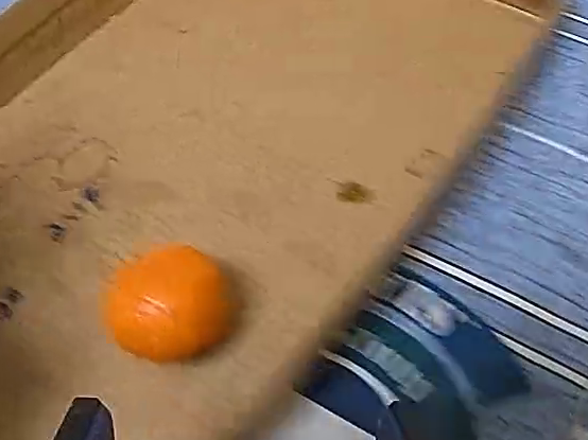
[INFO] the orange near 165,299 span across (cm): 4
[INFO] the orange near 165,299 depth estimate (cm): 18
